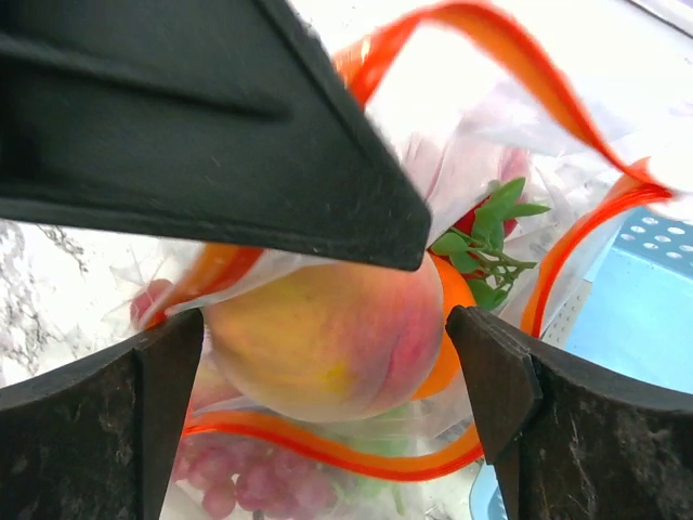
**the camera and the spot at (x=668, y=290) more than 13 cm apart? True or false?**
true

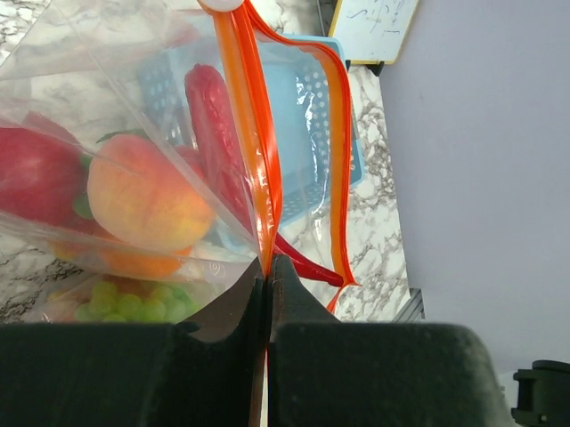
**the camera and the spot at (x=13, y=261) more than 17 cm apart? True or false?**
true

